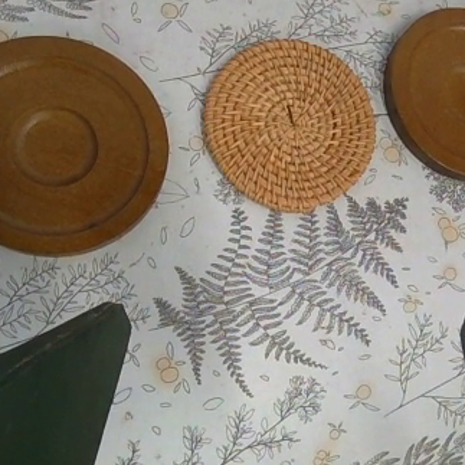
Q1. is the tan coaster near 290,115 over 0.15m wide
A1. No

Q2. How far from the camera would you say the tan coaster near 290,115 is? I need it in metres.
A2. 0.313m

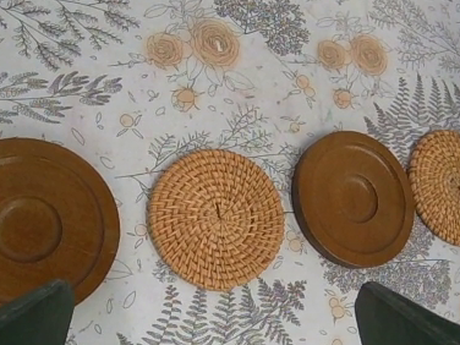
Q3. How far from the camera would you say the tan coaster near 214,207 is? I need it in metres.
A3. 0.328m

